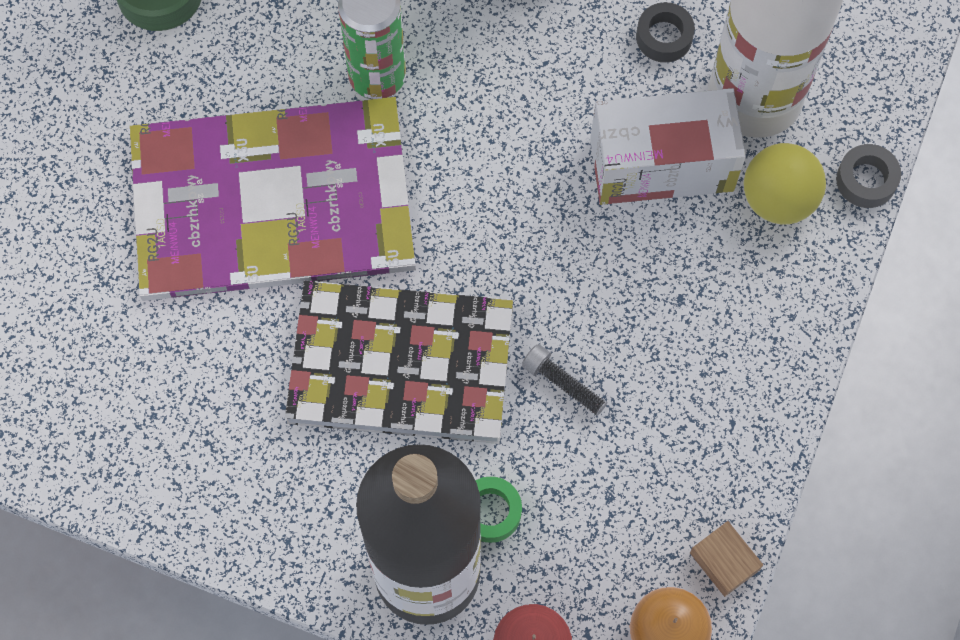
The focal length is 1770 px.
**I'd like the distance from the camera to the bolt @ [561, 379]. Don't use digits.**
Five feet

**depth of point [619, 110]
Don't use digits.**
Five feet

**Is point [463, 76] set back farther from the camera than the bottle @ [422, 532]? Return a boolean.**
True

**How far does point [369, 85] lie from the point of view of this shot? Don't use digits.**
Five feet

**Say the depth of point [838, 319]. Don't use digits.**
Five feet

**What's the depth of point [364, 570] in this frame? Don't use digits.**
Five feet

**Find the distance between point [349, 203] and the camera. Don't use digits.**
Five feet

